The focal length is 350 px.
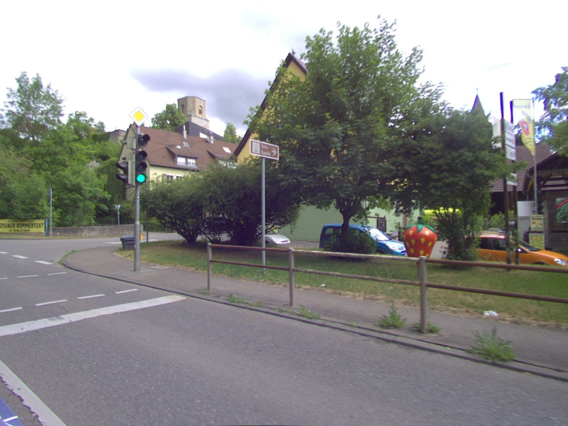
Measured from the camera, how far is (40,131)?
147 ft

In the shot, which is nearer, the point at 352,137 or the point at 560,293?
the point at 560,293

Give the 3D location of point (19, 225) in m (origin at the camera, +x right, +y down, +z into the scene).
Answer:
(-21.02, 0.94, 26.88)

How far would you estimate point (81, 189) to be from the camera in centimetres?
3120

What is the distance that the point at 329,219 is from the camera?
25.2 metres

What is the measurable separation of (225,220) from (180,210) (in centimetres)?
221

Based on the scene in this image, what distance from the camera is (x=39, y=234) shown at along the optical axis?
26.8 meters

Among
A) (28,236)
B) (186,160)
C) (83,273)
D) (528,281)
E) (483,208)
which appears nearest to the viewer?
(528,281)

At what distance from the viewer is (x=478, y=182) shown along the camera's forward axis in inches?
342

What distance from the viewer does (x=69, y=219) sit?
3089 centimetres

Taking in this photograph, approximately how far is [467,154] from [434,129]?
120cm

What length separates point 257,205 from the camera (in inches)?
516

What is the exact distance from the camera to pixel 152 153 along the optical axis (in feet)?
148

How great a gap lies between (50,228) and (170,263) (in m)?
22.1

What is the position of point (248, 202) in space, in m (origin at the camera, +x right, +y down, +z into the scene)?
(-1.33, -0.37, 12.99)

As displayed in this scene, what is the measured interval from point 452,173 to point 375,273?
2950 millimetres

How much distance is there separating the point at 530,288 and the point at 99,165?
69.7m

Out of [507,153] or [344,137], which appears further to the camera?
[344,137]

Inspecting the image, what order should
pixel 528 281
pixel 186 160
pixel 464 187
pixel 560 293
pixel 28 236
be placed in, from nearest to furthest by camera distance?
pixel 560 293, pixel 528 281, pixel 464 187, pixel 28 236, pixel 186 160

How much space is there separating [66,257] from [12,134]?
1357 inches

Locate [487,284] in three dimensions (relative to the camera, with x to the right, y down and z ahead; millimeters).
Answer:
(4067, 1386, 7382)

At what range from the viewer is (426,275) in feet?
28.1
